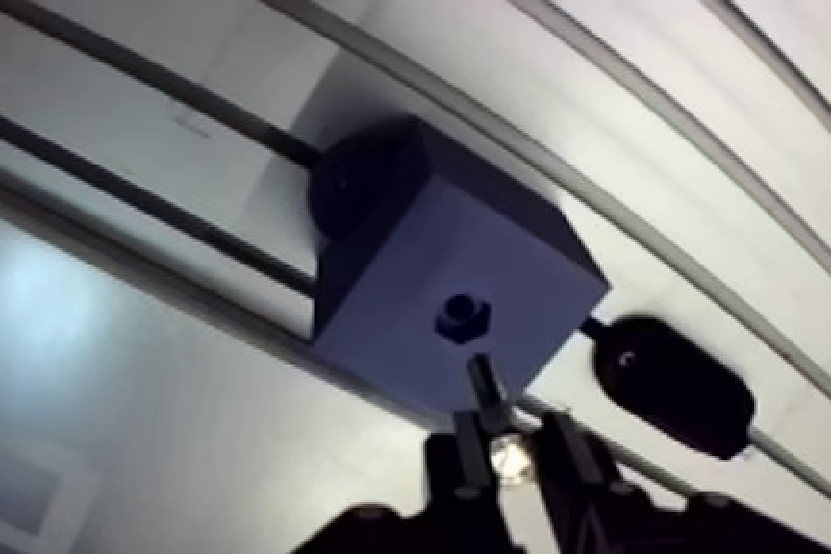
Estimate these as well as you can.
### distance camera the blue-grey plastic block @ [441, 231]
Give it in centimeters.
22.8

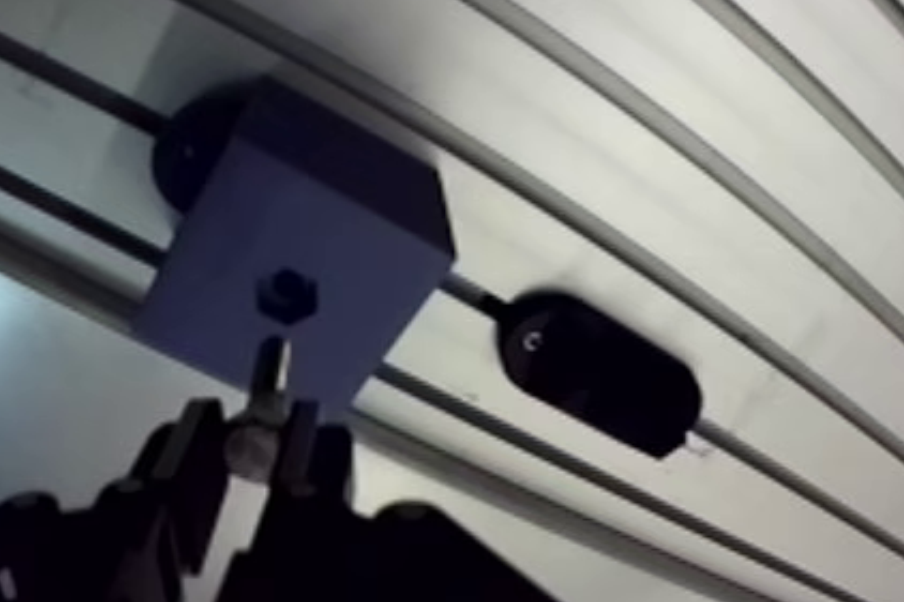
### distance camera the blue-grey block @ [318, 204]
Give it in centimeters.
23.0

